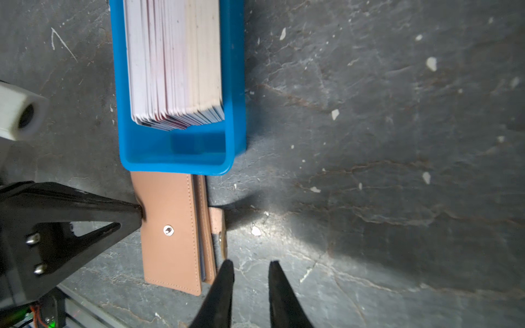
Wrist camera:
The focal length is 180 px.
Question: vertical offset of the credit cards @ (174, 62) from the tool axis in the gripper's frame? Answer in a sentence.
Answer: In the gripper's frame, the credit cards @ (174, 62) sits relative to its pointing line, up or down, at 90 mm up.

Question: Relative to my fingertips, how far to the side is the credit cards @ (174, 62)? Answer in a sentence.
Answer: The arm's lateral step to align the jaws with the credit cards @ (174, 62) is 44 mm to the left.

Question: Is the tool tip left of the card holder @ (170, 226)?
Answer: no

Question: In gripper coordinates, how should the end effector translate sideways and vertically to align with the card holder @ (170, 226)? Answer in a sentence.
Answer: It's 73 mm to the left and 29 mm down in the gripper's frame.

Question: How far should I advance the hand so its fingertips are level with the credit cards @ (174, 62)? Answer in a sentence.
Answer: Counting only the direction the gripper points, the credit cards @ (174, 62) are ahead of the jaw tips by 51 mm.

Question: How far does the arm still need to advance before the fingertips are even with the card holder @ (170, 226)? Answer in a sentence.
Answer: Counting only the direction the gripper points, the card holder @ (170, 226) is ahead of the jaw tips by 58 mm.

